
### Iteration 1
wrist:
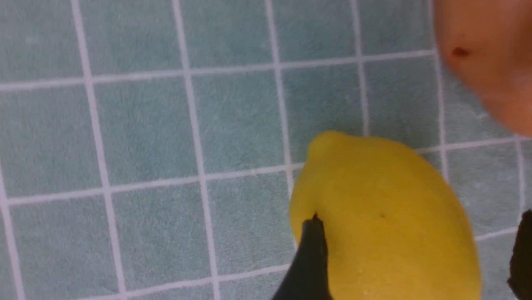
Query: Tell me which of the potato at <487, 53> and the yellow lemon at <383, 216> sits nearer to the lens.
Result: The yellow lemon.

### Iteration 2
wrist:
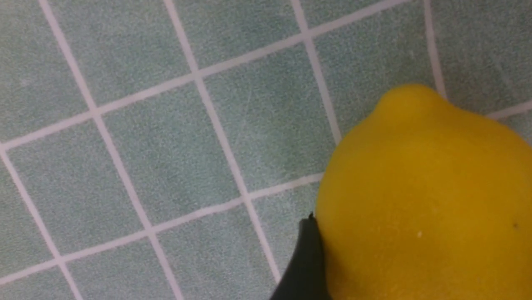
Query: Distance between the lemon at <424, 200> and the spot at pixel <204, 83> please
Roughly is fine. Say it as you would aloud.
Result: Eight centimetres.

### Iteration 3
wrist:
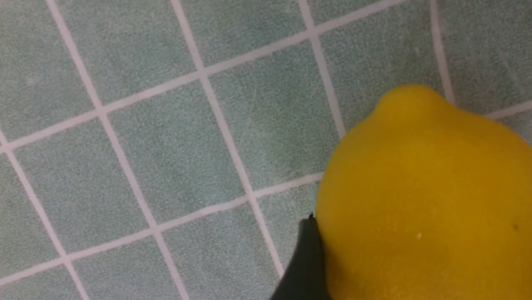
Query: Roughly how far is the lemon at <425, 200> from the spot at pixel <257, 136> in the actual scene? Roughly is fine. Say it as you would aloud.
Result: Seven centimetres.

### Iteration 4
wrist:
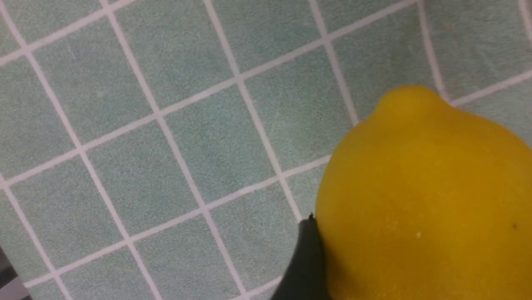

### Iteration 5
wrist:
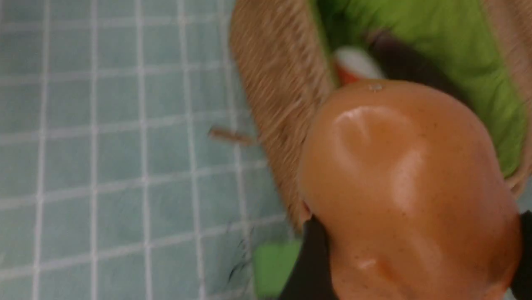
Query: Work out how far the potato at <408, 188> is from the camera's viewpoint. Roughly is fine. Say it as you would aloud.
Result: Nine centimetres.
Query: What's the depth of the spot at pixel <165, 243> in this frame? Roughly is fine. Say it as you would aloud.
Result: Thirty-one centimetres.
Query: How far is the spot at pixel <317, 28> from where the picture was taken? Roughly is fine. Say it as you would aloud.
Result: Twenty-five centimetres.

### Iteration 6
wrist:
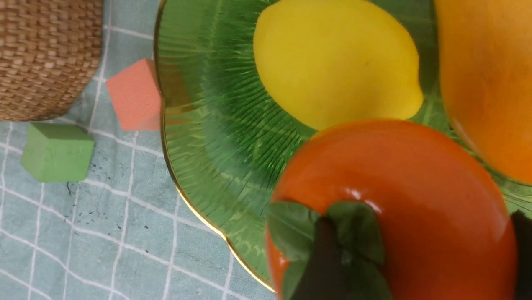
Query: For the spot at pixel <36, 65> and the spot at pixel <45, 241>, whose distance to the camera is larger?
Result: The spot at pixel <45, 241>.
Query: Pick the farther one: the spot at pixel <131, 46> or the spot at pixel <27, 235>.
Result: The spot at pixel <27, 235>.
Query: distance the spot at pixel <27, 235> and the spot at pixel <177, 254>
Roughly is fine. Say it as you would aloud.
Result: Sixteen centimetres.
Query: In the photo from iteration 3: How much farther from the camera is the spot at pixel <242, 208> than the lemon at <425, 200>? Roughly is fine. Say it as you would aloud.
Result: Six centimetres.
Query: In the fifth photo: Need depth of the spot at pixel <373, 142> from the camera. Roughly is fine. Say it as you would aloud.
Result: Ten centimetres.
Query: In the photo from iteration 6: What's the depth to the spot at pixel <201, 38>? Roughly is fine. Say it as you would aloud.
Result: Twenty-four centimetres.
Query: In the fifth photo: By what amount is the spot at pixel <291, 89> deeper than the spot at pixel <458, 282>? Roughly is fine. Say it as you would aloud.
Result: Nineteen centimetres.
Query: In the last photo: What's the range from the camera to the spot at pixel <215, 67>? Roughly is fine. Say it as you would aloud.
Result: Twenty-four centimetres.
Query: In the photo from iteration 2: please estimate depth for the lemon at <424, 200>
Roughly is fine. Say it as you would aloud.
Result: Eight centimetres.
